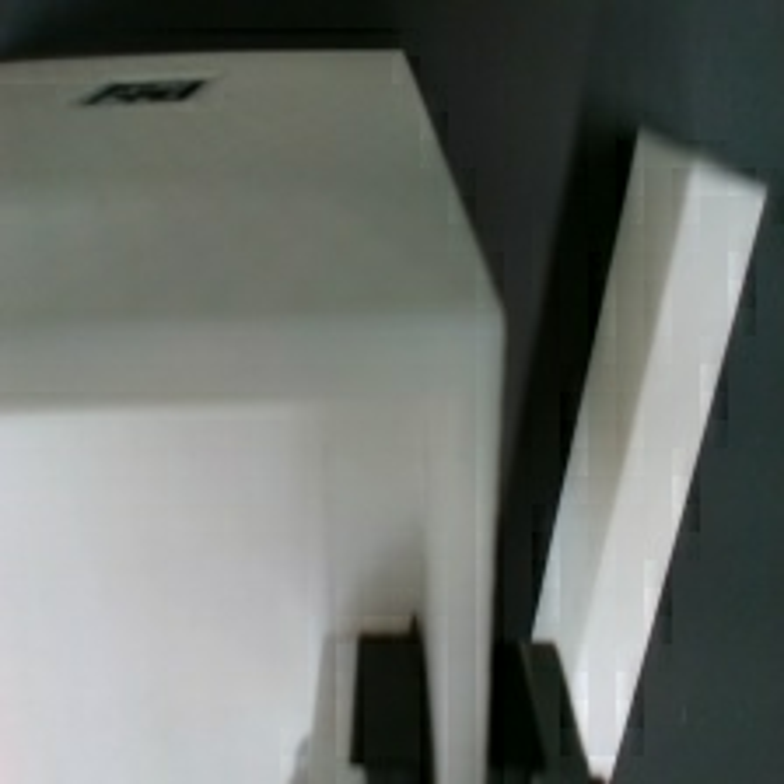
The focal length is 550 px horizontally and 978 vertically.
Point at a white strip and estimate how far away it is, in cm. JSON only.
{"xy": [687, 232], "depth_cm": 14.2}
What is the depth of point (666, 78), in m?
0.164
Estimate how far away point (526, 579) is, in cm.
19.9
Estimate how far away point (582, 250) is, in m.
0.173
